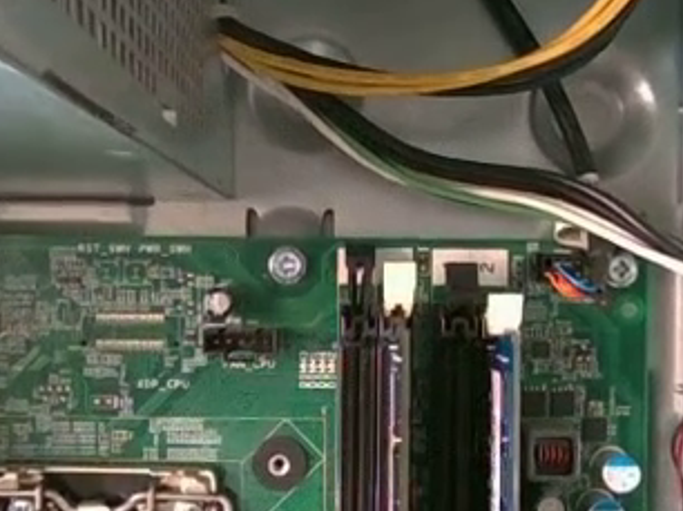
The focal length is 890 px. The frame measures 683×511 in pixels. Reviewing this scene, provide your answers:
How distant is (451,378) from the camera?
177 mm

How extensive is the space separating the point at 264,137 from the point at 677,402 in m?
0.11

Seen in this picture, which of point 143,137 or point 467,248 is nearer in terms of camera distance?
point 143,137

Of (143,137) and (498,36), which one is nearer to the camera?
(143,137)

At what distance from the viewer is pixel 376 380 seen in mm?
178

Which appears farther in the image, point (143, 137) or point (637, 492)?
point (637, 492)

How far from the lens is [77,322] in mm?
193

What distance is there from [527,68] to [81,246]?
0.333 ft

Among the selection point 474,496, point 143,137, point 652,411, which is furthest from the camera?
point 652,411

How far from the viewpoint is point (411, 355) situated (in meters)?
0.18

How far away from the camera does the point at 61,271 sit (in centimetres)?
19.4

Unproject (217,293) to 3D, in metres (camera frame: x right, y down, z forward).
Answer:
(-0.026, 0.008, 0.189)

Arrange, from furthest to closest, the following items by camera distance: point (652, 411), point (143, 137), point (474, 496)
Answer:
point (652, 411) > point (474, 496) > point (143, 137)

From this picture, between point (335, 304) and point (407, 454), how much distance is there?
36mm

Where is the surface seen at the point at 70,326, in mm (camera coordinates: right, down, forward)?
(-59, 16, 193)

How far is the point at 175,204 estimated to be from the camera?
19.9 cm

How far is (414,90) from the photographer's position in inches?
6.65

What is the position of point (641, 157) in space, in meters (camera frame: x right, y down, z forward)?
(0.069, -0.022, 0.202)

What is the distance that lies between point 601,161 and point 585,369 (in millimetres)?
48

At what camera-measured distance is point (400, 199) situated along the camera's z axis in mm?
198

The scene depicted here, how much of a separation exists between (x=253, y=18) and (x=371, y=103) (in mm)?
34

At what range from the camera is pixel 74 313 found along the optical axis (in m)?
0.19

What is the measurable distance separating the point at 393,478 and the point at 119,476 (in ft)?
0.20
